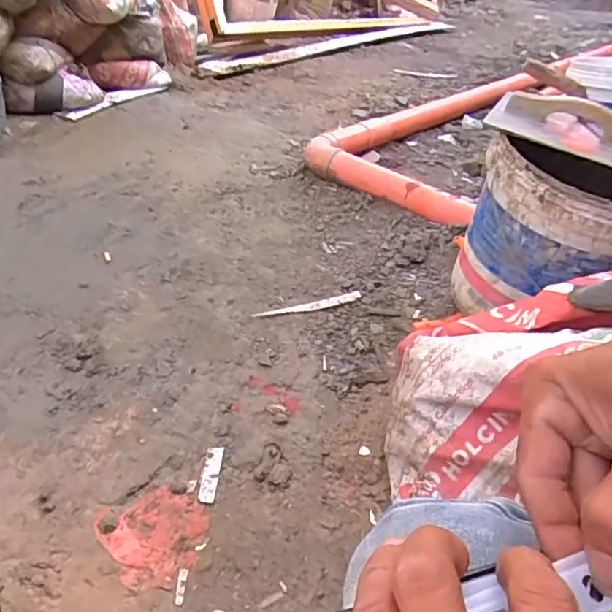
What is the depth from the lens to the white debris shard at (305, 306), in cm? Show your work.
Opposite edges: (253, 317), (360, 293)
Physical size across the line of sight ≈ 21.6 cm
Size in the image = √((360 - 253)² + (317 - 293)²) = 110 px
Focal length ≈ 530 px
Distance = focal length × physical size / size in the image = 530 × 21.6 / 110 = 104.1 cm
